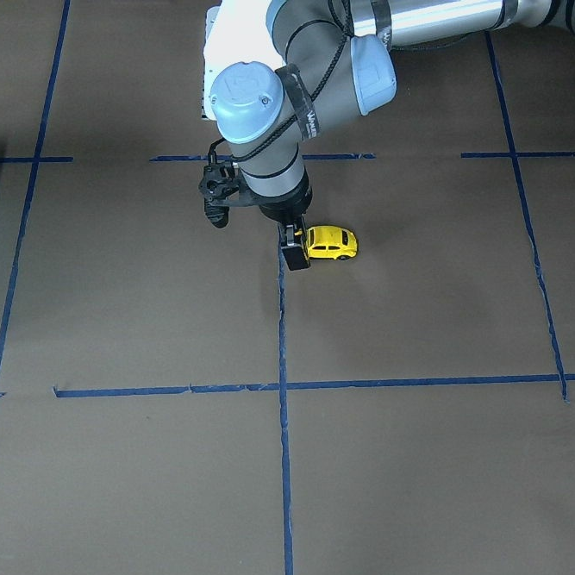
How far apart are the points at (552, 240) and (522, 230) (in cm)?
4.9
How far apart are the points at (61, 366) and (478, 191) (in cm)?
69.8
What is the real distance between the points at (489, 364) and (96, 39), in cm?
89.4
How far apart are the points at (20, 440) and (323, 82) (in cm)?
59.7
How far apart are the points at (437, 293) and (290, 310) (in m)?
0.226
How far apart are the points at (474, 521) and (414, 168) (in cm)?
56.6
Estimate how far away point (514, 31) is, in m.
1.137
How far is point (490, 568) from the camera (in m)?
0.751
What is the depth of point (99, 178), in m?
0.964
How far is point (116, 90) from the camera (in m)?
1.035
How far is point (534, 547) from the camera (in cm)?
75.9
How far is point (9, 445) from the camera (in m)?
0.784
